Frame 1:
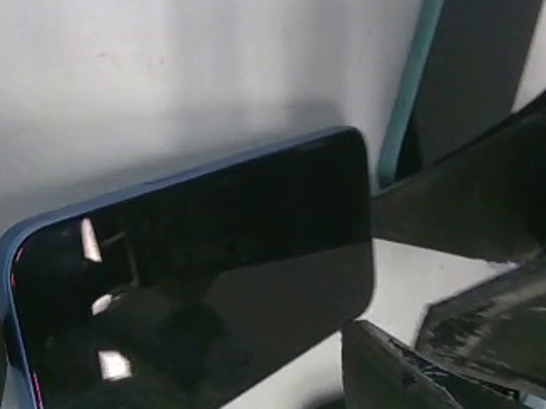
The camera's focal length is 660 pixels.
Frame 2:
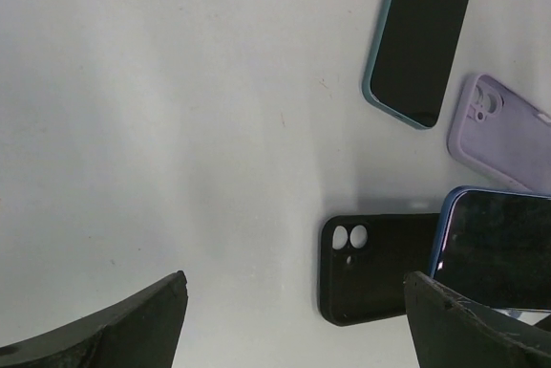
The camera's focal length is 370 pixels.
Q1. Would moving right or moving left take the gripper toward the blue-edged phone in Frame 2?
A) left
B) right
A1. B

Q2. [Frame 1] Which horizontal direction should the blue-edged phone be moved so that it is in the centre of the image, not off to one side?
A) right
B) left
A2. A

